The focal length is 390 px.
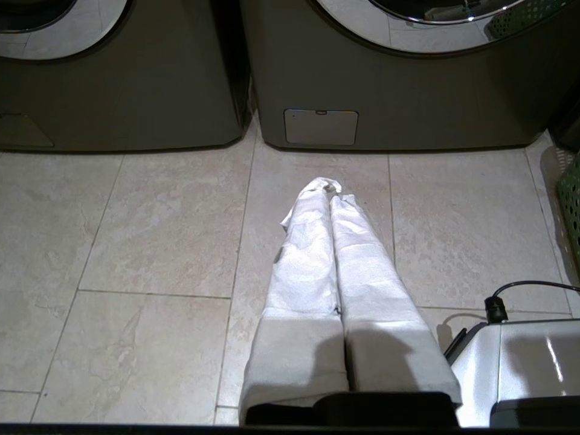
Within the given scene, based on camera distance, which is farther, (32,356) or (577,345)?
(32,356)

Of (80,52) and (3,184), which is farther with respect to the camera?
(3,184)

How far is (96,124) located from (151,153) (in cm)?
14.0

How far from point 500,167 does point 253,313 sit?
2.180ft

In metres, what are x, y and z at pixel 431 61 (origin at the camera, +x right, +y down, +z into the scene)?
(0.260, -0.288, 0.721)

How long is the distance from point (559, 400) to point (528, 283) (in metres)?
0.36

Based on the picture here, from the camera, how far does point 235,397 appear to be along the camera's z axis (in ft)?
2.31

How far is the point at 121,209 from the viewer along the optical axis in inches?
35.83

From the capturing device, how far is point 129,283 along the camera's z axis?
0.81m

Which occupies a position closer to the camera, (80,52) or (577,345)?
(577,345)

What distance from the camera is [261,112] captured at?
0.88 meters

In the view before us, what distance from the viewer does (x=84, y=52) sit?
0.73m

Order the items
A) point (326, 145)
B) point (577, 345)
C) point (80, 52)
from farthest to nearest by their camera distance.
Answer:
point (326, 145) > point (80, 52) > point (577, 345)

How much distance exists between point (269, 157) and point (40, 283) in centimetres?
57.1

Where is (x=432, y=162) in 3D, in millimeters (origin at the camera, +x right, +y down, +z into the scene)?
(339, -133, 937)

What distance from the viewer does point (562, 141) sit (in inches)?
36.38

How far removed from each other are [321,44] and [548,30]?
39.0 centimetres

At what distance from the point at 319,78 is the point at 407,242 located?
1.254 ft

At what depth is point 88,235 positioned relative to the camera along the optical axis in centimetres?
87.9

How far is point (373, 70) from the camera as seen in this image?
2.434 ft

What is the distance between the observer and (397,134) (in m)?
0.89

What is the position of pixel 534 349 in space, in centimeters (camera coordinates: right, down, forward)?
(30.6, 16.6, 48.6)

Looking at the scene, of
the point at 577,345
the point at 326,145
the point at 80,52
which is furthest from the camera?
the point at 326,145
